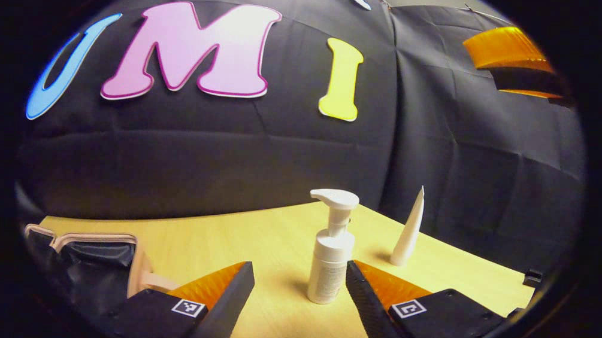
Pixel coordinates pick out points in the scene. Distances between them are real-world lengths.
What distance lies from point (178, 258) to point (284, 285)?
212mm

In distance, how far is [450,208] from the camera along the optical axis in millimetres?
623

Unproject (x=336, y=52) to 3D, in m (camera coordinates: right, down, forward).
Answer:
(0.104, -0.407, 0.486)

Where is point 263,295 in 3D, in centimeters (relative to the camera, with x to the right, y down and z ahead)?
(-6.1, 22.6, 24.3)

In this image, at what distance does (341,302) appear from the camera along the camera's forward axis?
238 mm

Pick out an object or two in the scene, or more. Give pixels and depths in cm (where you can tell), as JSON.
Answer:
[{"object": "wooden table", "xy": [277, 329]}, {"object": "white tapered tube", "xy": [409, 231], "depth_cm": 31.0}, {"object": "white pump bottle", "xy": [331, 258], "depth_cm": 20.1}, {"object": "suitcase", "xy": [85, 258]}]

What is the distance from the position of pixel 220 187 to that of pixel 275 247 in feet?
0.68

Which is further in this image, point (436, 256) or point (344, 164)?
point (344, 164)

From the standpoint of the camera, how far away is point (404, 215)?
0.75m

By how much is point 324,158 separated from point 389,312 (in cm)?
52.7

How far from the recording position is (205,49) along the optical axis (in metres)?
0.30

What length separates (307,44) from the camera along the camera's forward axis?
430mm

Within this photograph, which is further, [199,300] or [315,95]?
[315,95]

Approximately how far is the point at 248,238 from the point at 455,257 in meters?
0.54

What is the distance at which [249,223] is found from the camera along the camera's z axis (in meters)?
0.47

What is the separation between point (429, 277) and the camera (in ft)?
0.93

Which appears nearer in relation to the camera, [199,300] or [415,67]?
[199,300]

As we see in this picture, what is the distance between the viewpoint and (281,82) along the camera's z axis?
1.422ft
